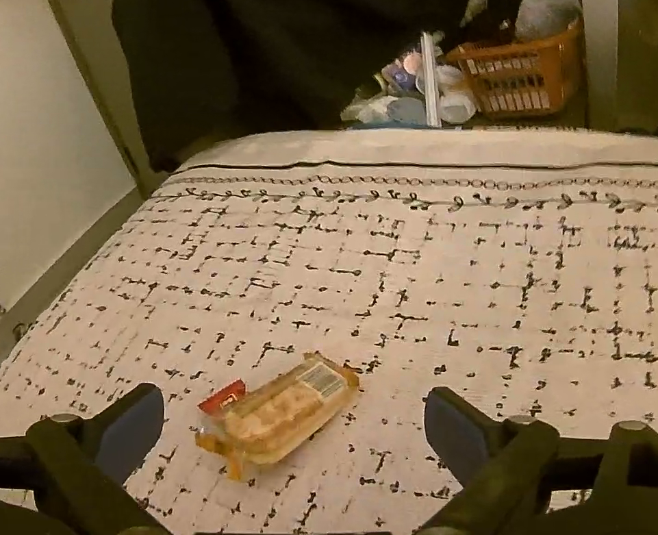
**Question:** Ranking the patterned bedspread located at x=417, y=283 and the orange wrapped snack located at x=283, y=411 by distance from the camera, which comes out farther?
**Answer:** The patterned bedspread.

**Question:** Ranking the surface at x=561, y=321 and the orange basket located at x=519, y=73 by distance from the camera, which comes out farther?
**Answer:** The orange basket located at x=519, y=73.

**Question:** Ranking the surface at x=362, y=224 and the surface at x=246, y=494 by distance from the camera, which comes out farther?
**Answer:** The surface at x=362, y=224.

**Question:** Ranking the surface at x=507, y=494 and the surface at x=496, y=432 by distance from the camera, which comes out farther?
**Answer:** The surface at x=496, y=432.

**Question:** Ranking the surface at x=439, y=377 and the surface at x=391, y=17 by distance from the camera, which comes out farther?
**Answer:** The surface at x=391, y=17.

